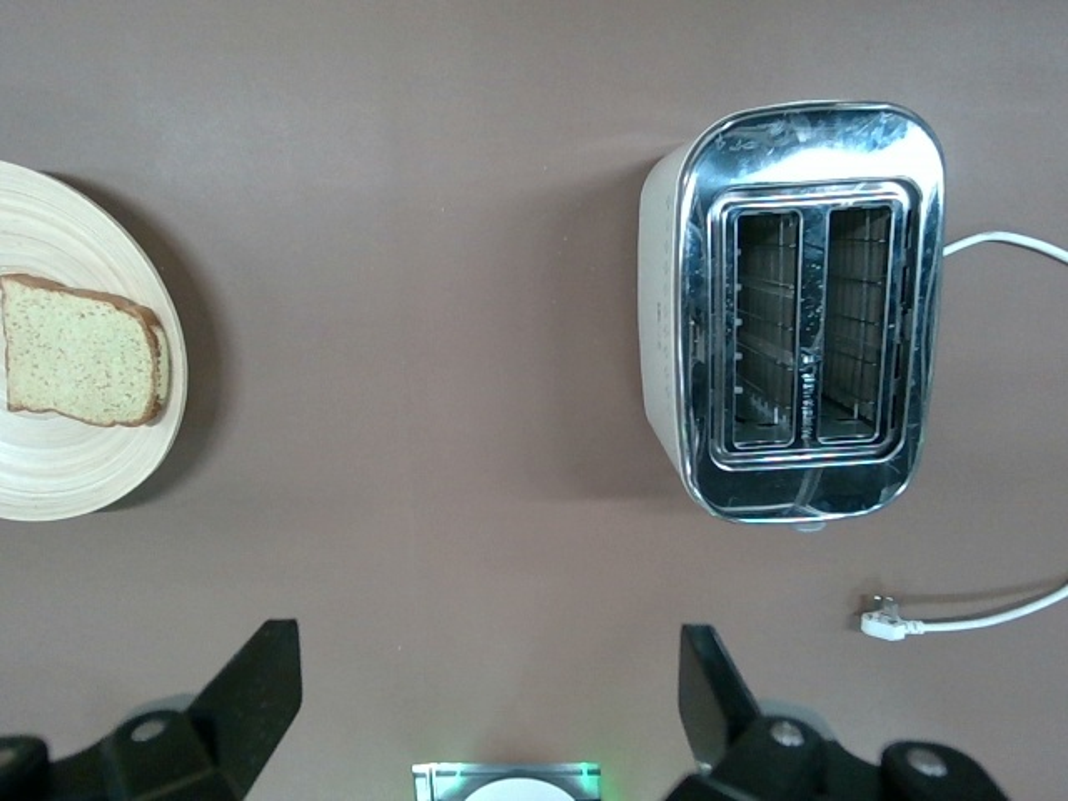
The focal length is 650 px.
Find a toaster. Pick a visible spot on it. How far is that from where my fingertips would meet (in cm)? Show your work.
Where the fingertips would meet: pixel (495, 638), depth: about 16.4 cm
Toaster: pixel (791, 226), depth: about 37.4 cm
Forward = object depth - fingertip depth = 37.4 - 16.4 = 21.0 cm
Right of the fingertips: about 15.8 cm
Down from the fingertips: about -16.3 cm
Distance = sqrt(forward^2 + right^2 + down^2) = sqrt(21.0^2 + 15.8^2 + (-16.3)^2) = 30.9 cm
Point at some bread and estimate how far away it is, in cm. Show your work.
Pixel: (87, 359)
Edge pixels: (69, 417), (92, 290)
Size in pixels = sqrt((92 - 69)^2 + (417 - 290)^2) = 129 px
Actual size: about 11.1 cm
Depth = focal length * actual size / size in pixels = 650 * 11.1 / 129 = 55.9 cm
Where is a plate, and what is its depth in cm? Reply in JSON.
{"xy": [64, 468], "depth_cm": 57.1}
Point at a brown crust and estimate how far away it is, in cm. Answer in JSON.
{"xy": [146, 317], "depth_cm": 51.2}
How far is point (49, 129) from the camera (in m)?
0.522
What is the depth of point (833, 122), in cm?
34.7
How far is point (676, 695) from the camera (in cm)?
65.3
